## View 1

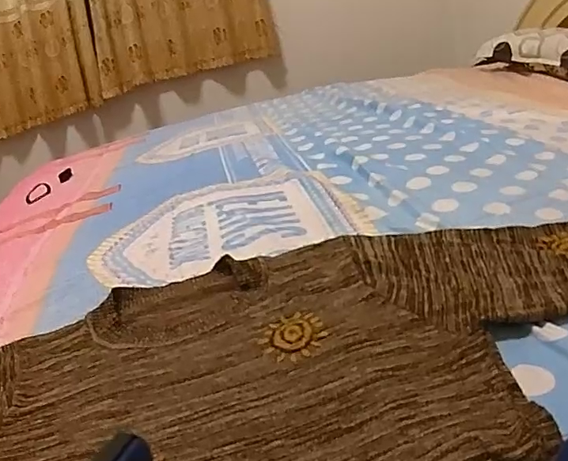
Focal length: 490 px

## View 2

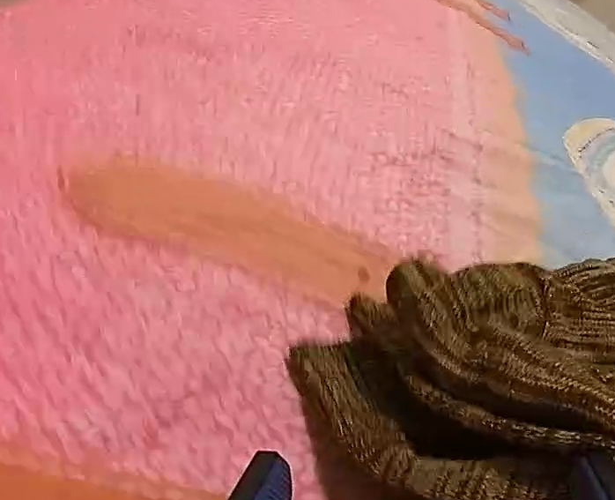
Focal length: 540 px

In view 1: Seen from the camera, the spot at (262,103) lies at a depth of 1.42 meters.
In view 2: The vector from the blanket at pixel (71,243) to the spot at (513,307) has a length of 0.13 meters.
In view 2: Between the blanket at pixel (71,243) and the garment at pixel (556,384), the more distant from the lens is the blanket.
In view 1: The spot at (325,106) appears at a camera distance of 1.18 meters.
